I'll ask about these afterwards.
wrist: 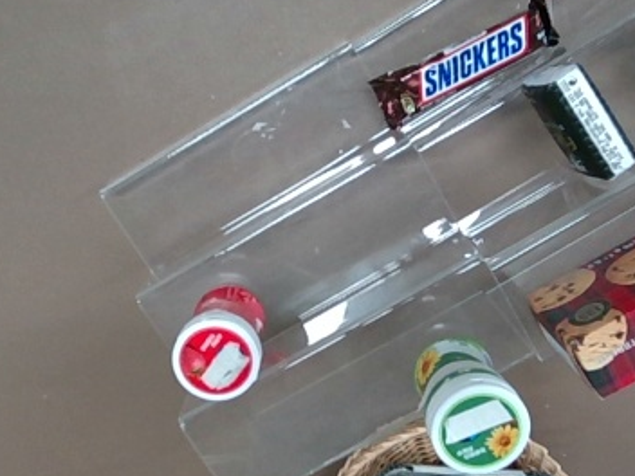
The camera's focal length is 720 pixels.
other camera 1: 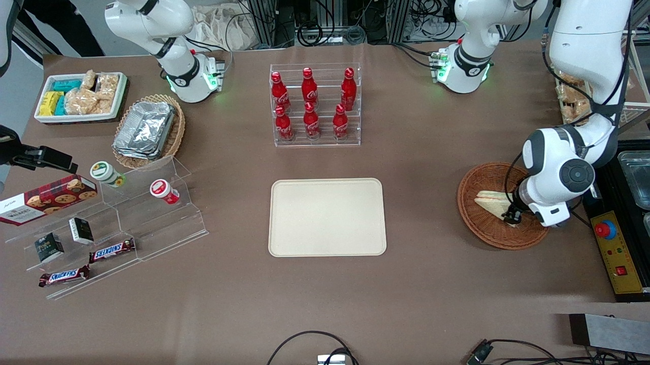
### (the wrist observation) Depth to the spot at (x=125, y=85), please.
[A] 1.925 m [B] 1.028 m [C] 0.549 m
[C]

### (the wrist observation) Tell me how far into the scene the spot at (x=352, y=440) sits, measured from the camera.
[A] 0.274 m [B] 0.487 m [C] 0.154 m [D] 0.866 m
[B]

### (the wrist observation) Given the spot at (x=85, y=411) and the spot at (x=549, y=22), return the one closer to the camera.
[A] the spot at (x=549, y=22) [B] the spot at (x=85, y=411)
[A]

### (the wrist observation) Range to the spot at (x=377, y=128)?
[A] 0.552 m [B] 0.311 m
[A]

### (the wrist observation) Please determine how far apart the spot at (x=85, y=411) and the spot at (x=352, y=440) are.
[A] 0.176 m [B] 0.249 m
[B]

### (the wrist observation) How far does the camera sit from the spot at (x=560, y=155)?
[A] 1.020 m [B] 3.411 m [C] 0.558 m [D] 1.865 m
[C]

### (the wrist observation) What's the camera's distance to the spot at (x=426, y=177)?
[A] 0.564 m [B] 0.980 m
[A]

